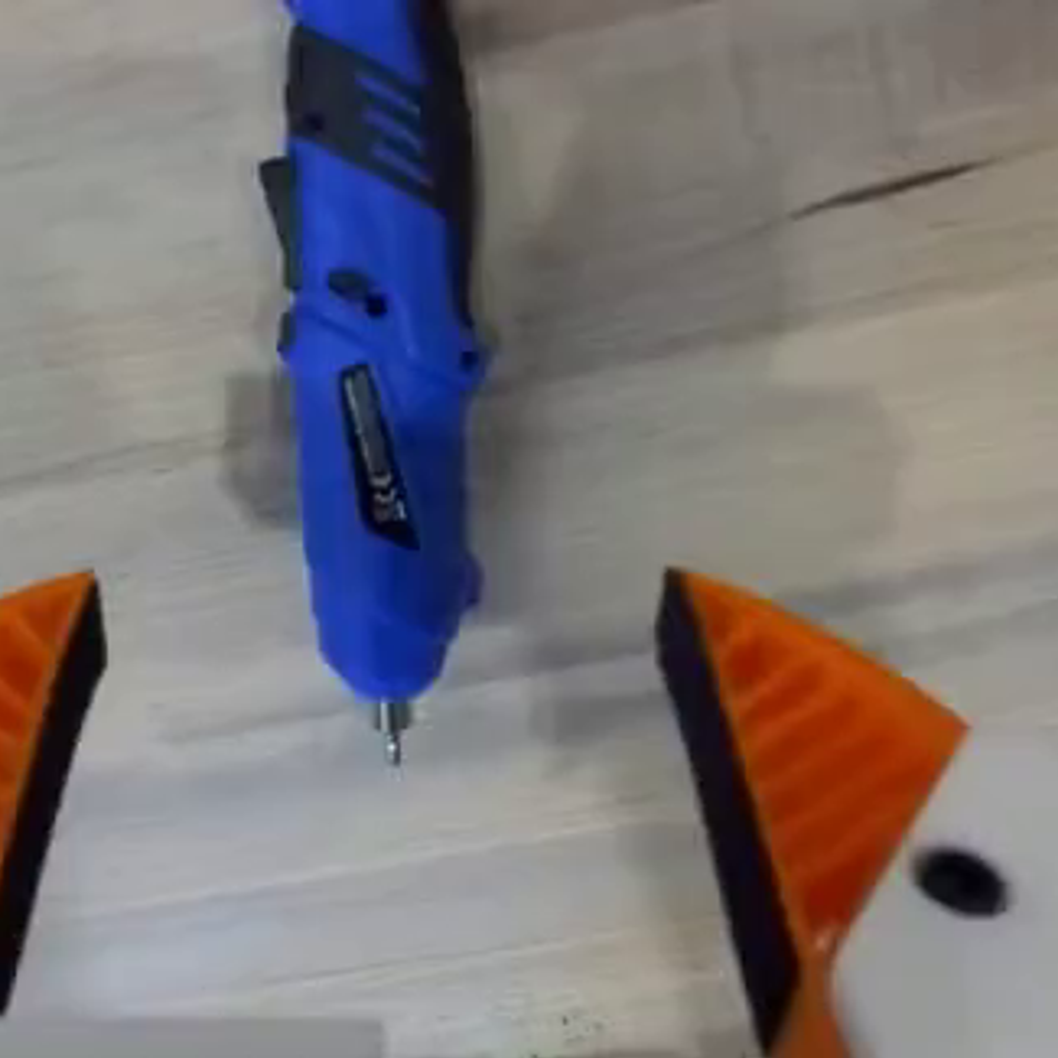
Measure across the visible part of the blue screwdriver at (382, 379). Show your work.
True size ≈ 5.0 cm
Endpoints: (293, 385), (482, 374)
Size in pixels = √((482 - 293)² + (385 - 374)²) = 189 px
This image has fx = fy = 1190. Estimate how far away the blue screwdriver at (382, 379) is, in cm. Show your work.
Distance from the camera = focal length × true size / size in pixels = 1190 × 5.0 / 189 = 31.5 cm
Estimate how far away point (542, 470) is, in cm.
35.6
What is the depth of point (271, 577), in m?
0.368
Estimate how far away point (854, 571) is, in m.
0.360
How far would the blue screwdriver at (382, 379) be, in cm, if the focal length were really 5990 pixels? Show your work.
Distance from the camera = focal length × true size / size in pixels = 5990 × 5.0 / 189 = 158.5 cm
